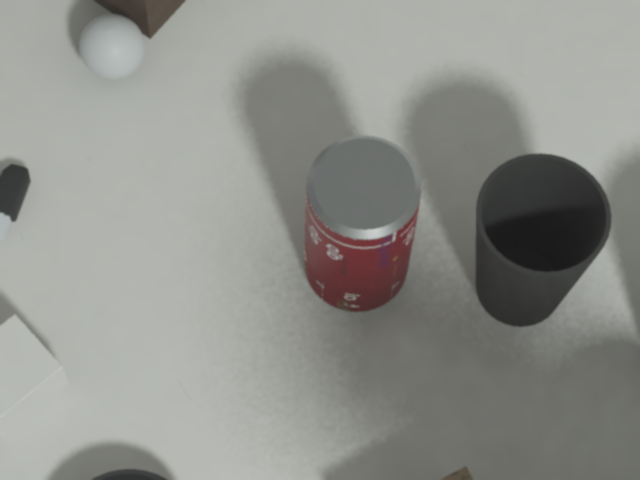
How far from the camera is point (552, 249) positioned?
1051mm

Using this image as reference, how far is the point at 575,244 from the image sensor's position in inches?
40.11

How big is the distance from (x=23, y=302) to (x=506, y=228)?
306 mm

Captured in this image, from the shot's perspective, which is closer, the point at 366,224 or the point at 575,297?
the point at 366,224

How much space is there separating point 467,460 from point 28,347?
27.4cm

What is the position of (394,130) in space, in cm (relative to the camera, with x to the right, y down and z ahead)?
(4.9, -7.2, 110.5)

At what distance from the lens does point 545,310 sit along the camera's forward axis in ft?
3.351

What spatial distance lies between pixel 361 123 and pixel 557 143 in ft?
0.427

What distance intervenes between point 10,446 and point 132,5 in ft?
0.986

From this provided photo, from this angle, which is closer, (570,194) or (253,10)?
(570,194)

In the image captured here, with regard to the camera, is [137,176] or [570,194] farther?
[137,176]

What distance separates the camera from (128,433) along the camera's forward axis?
3.339 feet

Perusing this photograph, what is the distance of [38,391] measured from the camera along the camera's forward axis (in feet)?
3.288

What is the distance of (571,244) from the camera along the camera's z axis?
102.5 cm

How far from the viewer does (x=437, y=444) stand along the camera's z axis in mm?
1019

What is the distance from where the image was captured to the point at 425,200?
1085mm

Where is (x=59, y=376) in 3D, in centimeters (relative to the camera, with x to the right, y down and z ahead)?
(-15.7, 8.2, 100.9)
